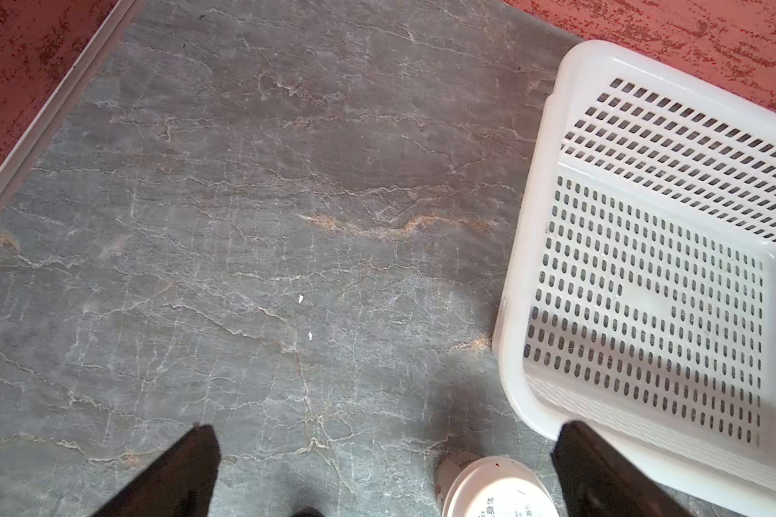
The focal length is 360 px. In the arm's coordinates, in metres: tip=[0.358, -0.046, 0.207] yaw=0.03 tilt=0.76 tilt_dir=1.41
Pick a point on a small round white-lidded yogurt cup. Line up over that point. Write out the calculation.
Small round white-lidded yogurt cup: at (494, 502)
Where the gripper would land: (346, 380)
Error right in the picture ≈ 0.089 m
Error up in the picture ≈ -0.063 m
Picture right, in the arm's axes = (cos(yaw), sin(yaw)) = (cos(0.03), sin(0.03)) = (1.000, 0.030)
Picture up, in the arm's axes = (-sin(yaw), cos(yaw)) = (-0.030, 1.000)
Move = error right · picture right + error up · picture up = 0.089 · (1.000, 0.030) + (-0.063) · (-0.030, 1.000) = (0.091, -0.060) m
New position = tip + move = (0.358, -0.046) + (0.091, -0.060) = (0.449, -0.106) m
Length of the move = √(0.091² + (-0.060)²) = 0.109 m
Lined up to begin with (within 0.02 m)? 0.109 ≥ 0.02, so no
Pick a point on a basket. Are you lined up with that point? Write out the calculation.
Basket: at (698, 313)
Where the gripper would land: (346, 380)
Error right in the picture ≈ 0.331 m
Error up in the picture ≈ 0.050 m
Picture right, in the arm's axes = (cos(yaw), sin(yaw)) = (cos(0.03), sin(0.03)) = (1.000, 0.030)
Picture up, in the arm's axes = (-sin(yaw), cos(yaw)) = (-0.030, 1.000)
Move = error right · picture right + error up · picture up = 0.331 · (1.000, 0.030) + 0.050 · (-0.030, 1.000) = (0.330, 0.060) m
New position = tip + move = (0.358, -0.046) + (0.330, 0.060) = (0.688, 0.014) m
Length of the move = √(0.330² + 0.060²) = 0.335 m
Lined up (within 0.02 m)? 0.335 ≥ 0.02, so no
